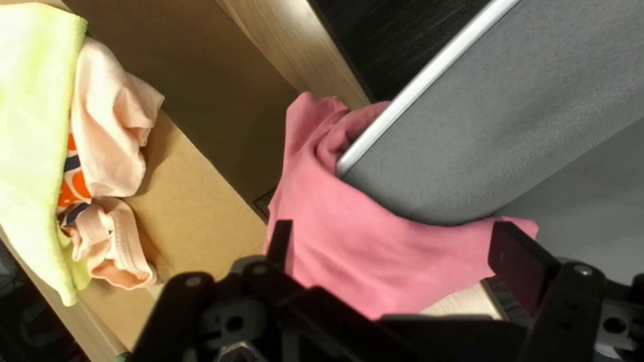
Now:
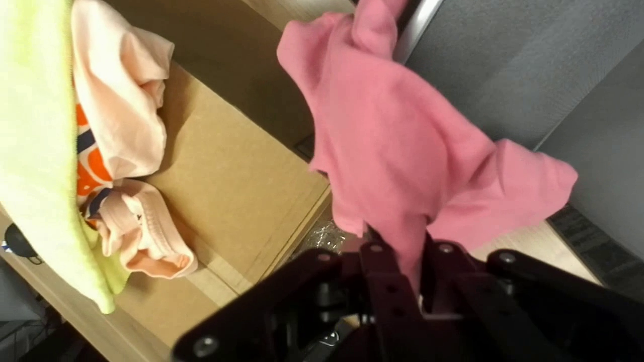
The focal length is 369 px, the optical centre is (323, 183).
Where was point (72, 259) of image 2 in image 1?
[44, 258]
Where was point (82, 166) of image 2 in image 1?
[66, 183]
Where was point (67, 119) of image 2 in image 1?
[59, 145]
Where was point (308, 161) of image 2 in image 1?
[263, 218]
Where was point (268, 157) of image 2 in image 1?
[229, 206]
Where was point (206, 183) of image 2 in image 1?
[174, 214]
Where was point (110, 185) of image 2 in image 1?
[89, 201]
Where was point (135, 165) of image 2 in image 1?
[114, 189]
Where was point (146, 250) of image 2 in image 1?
[112, 260]
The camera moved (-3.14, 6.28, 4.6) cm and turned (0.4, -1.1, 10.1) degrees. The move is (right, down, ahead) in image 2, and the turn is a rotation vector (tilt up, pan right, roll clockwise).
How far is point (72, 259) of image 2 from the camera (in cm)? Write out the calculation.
In image 1: (44, 258)
Lens distortion: small
Corrected for the turn = (44, 258) rotated by (-0.4, 1.1, -10.1) degrees = (72, 306)
Disparity in y = 306 - 259 = 47 px
Pixels from centre = 306 - 183 = 123 px
Depth = (focal length * move down - pixels from centre * move ahead) / disparity = (369 * 6.28 - 123 * 4.6) / 47 = (2317.32 - 565.8) / 47 = 1751.52 / 47 = 37.3 cm
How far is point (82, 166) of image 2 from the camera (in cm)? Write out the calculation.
In image 1: (66, 183)
Lens distortion: small
Corrected for the turn = (66, 183) rotated by (-0.4, 1.1, -10.1) degrees = (80, 229)
Disparity in y = 229 - 166 = 63 px
Pixels from centre = 229 - 183 = 46 px
Depth = (focal length * move down - pixels from centre * move ahead) / disparity = (369 * 6.28 - 46 * 4.6) / 63 = (2317.32 - 211.6) / 63 = 2105.72 / 63 = 33.4 cm
